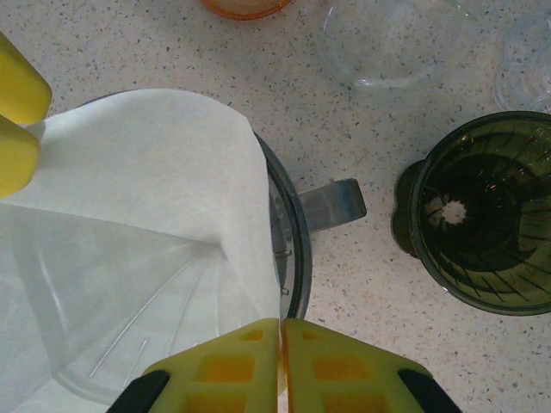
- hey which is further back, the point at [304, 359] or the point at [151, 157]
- the point at [151, 157]
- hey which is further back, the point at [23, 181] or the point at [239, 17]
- the point at [239, 17]
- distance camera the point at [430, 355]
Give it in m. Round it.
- around 0.26 m
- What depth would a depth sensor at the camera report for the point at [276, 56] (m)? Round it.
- around 0.27 m
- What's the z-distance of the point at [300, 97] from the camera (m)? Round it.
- around 0.27 m
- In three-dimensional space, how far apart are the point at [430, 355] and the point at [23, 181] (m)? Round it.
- around 0.28 m
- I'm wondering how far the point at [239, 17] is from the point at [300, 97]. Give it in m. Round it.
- around 0.08 m
